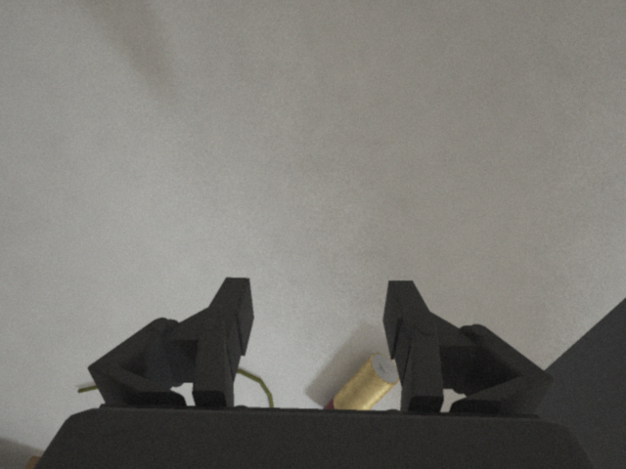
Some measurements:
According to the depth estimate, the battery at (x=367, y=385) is 20.0 cm from the camera.
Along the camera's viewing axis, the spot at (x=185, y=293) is 19.2 cm out.
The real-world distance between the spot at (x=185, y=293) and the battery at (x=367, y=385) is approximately 11.8 cm.
